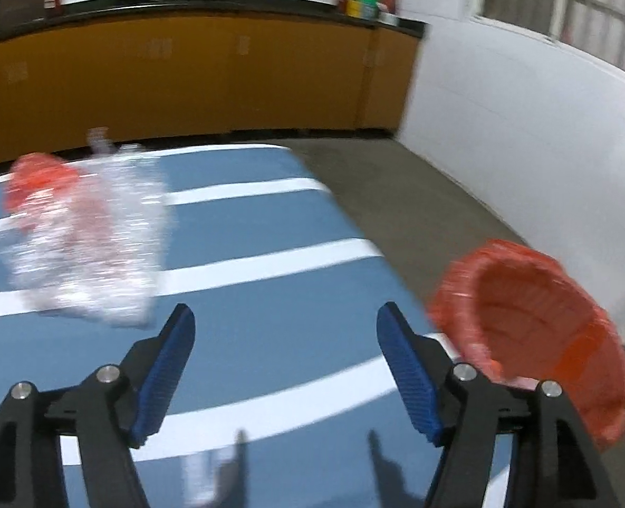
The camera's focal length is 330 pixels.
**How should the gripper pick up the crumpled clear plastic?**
Pinch it gently from above

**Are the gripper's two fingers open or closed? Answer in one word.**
Open

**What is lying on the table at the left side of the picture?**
It is a crumpled clear plastic bag or wrapping with something red at its top left.

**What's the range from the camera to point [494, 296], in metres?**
0.39m

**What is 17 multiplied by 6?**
17 multiplied by 6 is 102.

